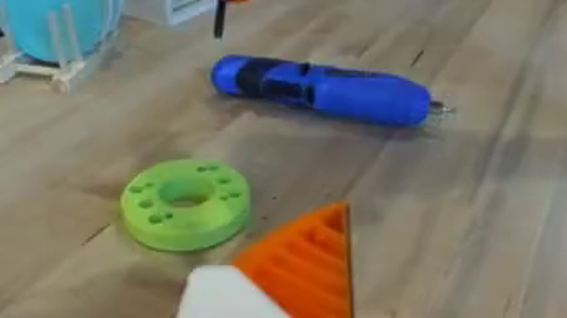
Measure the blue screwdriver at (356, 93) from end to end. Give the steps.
Physical size ≈ 22.9 cm
Edge pixels: (211, 70), (449, 109)
Size in pixels = √((449 - 211)² + (109 - 70)²) = 241 px
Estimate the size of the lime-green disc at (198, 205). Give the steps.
Physical size ≈ 8.7 cm
Edge pixels: (122, 205), (249, 205)
Size in pixels = 249 - 122 = 127 px
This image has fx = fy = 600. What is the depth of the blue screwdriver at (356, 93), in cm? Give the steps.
Depth = focal length · physical size / size in pixels = 600 · 22.9 / 241 = 57.0 cm
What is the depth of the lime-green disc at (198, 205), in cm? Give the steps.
Depth = focal length · physical size / size in pixels = 600 · 8.7 / 127 = 41.1 cm
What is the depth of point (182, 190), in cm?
44.5
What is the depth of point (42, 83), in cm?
58.5
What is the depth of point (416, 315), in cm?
37.7
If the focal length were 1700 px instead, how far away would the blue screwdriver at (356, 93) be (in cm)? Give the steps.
Depth = focal length · physical size / size in pixels = 1700 · 22.9 / 241 = 161.5 cm
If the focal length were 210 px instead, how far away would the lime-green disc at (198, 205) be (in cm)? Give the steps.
Depth = focal length · physical size / size in pixels = 210 · 8.7 / 127 = 14.4 cm
